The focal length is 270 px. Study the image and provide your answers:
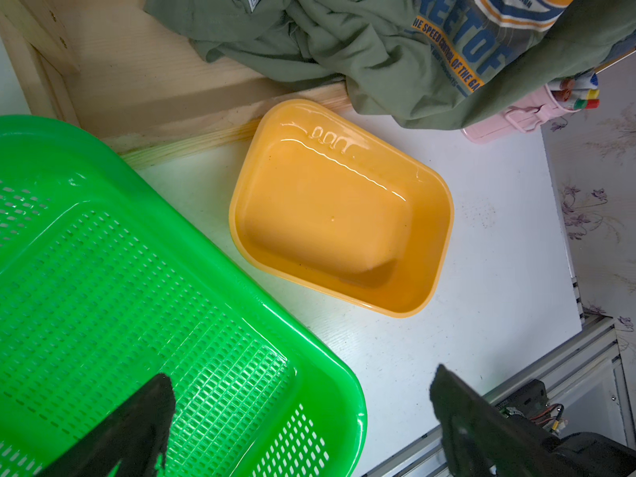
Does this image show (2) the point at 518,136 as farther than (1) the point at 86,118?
Yes

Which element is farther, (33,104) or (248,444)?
(248,444)

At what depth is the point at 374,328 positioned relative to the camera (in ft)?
1.20

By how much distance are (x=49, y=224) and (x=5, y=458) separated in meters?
0.19

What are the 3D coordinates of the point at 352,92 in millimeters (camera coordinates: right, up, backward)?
(36, 147, -287)

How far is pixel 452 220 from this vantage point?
32.2cm

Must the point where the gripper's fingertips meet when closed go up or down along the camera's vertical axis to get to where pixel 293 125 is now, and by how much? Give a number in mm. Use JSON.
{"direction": "up", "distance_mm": 165}

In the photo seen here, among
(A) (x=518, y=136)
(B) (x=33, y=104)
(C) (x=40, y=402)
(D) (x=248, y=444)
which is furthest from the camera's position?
(A) (x=518, y=136)

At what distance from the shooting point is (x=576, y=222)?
1.810 feet

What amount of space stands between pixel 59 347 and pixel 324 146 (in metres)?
0.33

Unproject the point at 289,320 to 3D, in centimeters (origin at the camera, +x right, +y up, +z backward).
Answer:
(-2.4, -6.3, -21.9)

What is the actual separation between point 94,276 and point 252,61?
265 millimetres

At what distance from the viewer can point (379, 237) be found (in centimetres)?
36.1

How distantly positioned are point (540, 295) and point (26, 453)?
27.14 inches

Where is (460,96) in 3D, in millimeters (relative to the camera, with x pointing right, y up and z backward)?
(140, 131, -271)

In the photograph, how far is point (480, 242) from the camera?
16.96 inches

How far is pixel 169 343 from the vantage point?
275 millimetres

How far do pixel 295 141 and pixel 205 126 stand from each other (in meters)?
0.11

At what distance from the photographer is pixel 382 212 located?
1.185 feet

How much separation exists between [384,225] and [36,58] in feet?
1.23

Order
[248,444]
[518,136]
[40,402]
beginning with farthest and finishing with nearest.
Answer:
[518,136] → [248,444] → [40,402]

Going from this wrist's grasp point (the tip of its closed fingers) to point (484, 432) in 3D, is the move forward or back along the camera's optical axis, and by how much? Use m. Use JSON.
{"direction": "back", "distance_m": 0.023}

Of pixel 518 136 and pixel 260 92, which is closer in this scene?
pixel 260 92

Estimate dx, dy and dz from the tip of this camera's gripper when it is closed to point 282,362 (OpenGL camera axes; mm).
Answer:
(-38, -88, -220)

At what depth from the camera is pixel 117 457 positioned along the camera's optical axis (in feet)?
0.22

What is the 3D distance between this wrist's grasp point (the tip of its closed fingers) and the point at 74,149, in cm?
20.8

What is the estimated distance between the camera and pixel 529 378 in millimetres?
465
